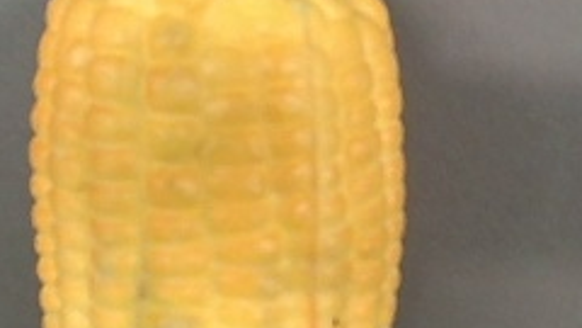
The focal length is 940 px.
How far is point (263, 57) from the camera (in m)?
0.124
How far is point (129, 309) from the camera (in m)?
0.124
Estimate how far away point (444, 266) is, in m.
0.163
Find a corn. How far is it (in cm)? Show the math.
Location: (219, 139)
Opposite edges: (42, 285), (396, 285)
Apparent span = 396 - 42 = 354 px
Physical span ≈ 5.0 cm
Distance = focal length * physical span / apparent span = 940 * 5.0 / 354 = 13.3 cm
